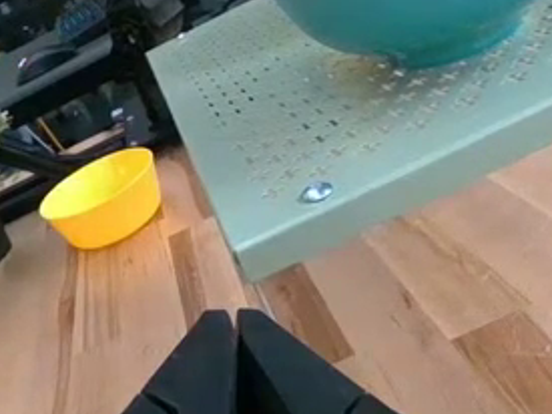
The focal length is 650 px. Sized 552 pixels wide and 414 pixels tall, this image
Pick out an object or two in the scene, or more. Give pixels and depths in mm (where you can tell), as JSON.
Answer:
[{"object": "stand", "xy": [468, 123], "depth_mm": 193}, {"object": "yellow bowl", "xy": [101, 193]}]

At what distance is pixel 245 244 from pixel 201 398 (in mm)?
110

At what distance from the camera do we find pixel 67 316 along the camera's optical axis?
504 millimetres

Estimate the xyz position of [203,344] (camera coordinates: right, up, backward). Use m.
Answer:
(-0.010, -0.019, -0.089)

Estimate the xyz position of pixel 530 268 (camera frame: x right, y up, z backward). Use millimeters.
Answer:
(133, -33, -366)

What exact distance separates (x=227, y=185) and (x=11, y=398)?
31.1 cm

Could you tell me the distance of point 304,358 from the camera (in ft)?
0.277

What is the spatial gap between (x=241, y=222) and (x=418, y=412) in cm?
16.7

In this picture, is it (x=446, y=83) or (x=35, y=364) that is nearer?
(x=446, y=83)

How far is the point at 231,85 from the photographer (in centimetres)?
30.5

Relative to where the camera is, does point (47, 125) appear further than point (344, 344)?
Yes

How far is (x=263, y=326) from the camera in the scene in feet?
0.317

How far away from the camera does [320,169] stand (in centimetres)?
20.3

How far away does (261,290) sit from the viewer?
0.436 m

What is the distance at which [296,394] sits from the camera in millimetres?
74

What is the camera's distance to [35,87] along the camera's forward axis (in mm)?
1118

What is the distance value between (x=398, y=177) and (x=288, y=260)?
3.7 cm

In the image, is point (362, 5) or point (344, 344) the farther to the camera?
point (344, 344)
